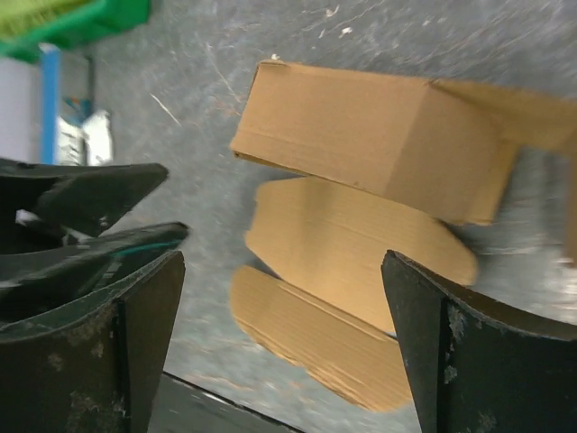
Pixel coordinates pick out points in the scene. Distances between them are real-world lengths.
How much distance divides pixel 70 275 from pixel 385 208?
213mm

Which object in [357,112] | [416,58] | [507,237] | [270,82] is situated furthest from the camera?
[416,58]

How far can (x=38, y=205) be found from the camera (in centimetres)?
21.7

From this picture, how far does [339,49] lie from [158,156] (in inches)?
9.69

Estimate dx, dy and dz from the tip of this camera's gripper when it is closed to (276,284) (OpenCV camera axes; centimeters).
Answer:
(-0.8, 4.4, 17.6)

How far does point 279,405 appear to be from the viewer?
0.329 metres

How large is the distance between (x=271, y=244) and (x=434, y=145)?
0.192m

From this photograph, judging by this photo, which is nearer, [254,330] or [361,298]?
[361,298]

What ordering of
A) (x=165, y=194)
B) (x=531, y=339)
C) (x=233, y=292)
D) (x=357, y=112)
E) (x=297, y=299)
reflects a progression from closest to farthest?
(x=531, y=339) < (x=357, y=112) < (x=297, y=299) < (x=233, y=292) < (x=165, y=194)

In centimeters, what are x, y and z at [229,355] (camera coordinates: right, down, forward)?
(-5.9, 14.3, 36.3)

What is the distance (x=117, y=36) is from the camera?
18.47 inches

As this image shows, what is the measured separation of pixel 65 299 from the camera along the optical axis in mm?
182

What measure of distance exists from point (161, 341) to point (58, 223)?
157 millimetres

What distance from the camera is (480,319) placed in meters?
0.078

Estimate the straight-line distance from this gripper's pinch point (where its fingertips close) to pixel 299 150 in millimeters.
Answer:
69

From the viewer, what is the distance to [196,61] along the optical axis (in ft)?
1.272

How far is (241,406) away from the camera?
13.98 inches

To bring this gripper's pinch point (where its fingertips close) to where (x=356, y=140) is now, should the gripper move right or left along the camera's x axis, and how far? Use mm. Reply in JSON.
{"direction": "right", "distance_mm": 37}

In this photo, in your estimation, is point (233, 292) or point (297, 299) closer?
point (297, 299)

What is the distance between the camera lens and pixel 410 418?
0.264 meters

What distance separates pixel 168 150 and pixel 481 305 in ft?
1.276

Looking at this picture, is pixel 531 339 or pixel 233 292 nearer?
pixel 531 339

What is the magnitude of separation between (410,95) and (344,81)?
36 millimetres

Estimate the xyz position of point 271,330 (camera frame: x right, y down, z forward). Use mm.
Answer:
(-14, 101, 315)

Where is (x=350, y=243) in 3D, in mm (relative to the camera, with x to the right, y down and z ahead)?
(52, 21, 290)

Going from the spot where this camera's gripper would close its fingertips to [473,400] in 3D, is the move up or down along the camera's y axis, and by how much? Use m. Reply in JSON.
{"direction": "down", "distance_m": 0.023}

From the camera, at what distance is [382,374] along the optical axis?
0.266m
